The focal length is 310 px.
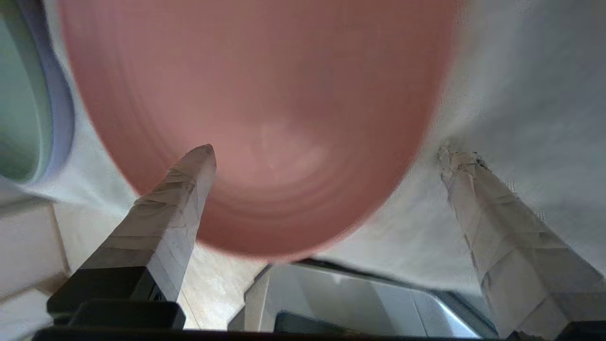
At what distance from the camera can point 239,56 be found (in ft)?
0.484

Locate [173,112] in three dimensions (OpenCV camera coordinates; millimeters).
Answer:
(-76, -34, 177)

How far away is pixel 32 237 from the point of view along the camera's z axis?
135.9 cm

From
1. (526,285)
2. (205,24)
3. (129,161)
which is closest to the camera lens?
(526,285)

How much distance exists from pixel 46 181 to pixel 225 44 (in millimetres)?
212

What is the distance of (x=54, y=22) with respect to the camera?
0.611 ft

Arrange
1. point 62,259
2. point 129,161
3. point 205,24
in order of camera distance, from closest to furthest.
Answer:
point 205,24, point 129,161, point 62,259

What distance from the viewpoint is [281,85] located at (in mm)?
143

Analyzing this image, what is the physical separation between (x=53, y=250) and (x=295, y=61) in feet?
5.924

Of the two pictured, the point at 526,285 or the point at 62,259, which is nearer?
the point at 526,285

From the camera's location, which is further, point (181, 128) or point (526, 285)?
point (181, 128)

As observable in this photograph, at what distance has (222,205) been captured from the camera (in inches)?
6.80

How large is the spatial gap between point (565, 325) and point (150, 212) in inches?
4.03

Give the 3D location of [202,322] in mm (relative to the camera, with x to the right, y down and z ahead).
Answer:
(-357, 528, 1065)

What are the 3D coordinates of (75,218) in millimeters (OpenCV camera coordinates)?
(-1025, 209, 1361)

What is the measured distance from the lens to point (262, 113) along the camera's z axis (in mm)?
153

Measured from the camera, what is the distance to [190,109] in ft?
0.565

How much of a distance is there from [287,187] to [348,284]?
31.6cm

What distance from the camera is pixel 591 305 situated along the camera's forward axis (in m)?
0.063

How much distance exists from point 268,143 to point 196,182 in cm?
5.8

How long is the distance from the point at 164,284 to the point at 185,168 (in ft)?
0.138

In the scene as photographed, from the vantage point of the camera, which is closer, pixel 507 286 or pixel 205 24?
pixel 507 286

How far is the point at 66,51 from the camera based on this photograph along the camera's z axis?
16.4 cm
